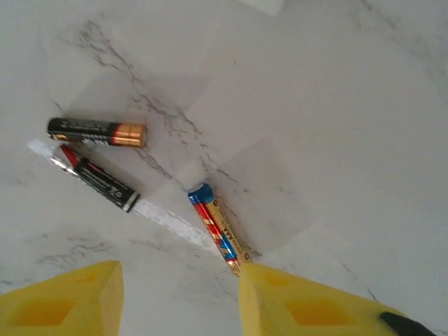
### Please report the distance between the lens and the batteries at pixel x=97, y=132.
The picture puts the batteries at pixel x=97, y=132 at a depth of 142 millimeters.

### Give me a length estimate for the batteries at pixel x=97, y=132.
Measured along its longest side, the batteries at pixel x=97, y=132 are about 44 millimeters.

